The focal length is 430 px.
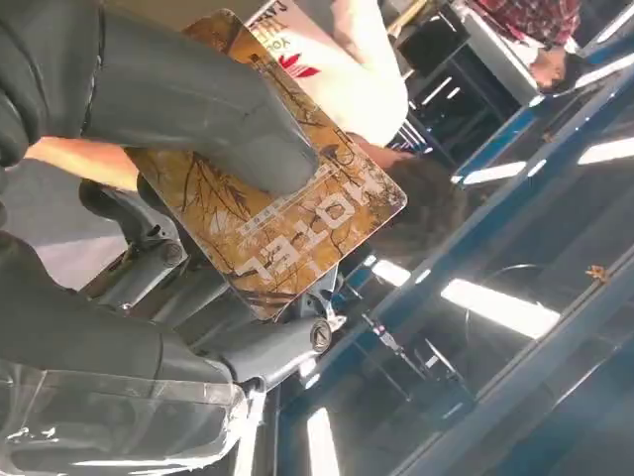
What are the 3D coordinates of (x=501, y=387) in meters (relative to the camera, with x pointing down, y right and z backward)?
(0.704, 0.870, -2.044)

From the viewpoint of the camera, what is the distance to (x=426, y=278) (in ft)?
13.55

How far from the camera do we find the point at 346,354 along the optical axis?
4.25m

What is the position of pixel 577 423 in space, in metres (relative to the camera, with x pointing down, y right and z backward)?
(0.812, 1.134, -1.897)

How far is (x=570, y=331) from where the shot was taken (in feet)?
6.87

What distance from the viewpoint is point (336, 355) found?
4254 millimetres

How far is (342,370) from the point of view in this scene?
4.25m

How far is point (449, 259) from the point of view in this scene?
409.6cm

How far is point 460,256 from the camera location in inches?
161.37

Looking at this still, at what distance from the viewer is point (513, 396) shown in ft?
6.77

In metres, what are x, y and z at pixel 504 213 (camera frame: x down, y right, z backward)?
(-0.226, 1.750, -4.075)

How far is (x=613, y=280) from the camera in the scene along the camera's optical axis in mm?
2116
